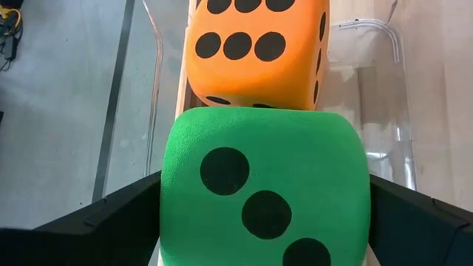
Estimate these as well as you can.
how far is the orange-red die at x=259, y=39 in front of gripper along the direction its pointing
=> 4.2 cm along the approach axis.
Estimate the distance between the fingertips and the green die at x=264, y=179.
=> 2.5 cm from the fingertips.
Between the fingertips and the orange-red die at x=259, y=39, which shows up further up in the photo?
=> The orange-red die at x=259, y=39 is further up in the photo.
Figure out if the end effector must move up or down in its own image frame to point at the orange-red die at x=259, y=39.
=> Go up to aim at the orange-red die at x=259, y=39.
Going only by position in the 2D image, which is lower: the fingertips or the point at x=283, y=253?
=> The point at x=283, y=253 is lower in the 2D image.
